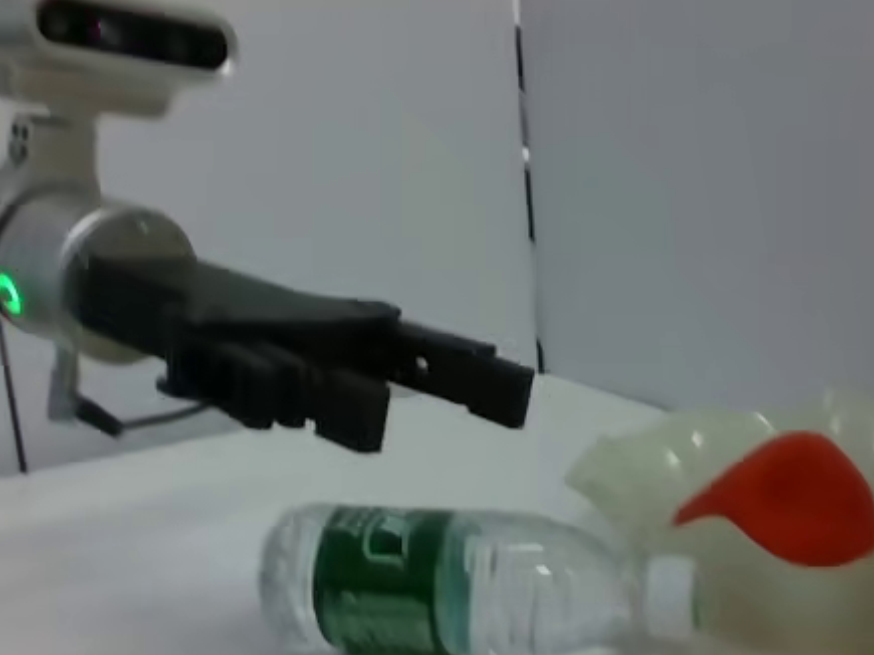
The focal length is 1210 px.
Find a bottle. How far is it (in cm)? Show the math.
Position in the image: (471, 589)
Edges: (259, 580), (691, 597)
Size in pixels = sqrt((691 - 259)^2 + (597 - 580)^2) = 432 px
True size: about 17.4 cm
Depth = focal length * true size / size in pixels = 1210 * 17.4 / 432 = 48.7 cm
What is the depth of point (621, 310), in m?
0.882
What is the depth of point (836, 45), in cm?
65.5
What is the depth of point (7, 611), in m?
0.594
